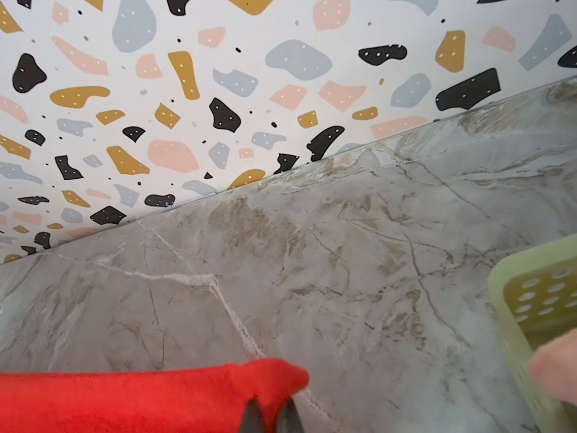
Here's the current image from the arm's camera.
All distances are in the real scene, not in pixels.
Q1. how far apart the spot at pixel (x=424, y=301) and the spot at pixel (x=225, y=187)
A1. 28.6 cm

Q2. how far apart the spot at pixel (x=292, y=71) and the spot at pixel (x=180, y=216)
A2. 22.2 cm

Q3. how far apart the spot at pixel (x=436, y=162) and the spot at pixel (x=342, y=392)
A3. 21.0 cm

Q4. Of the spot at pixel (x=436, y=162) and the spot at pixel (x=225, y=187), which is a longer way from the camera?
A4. the spot at pixel (x=225, y=187)

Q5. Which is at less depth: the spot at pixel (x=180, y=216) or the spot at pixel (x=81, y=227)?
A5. the spot at pixel (x=180, y=216)

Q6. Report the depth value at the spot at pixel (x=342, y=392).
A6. 25.2 cm

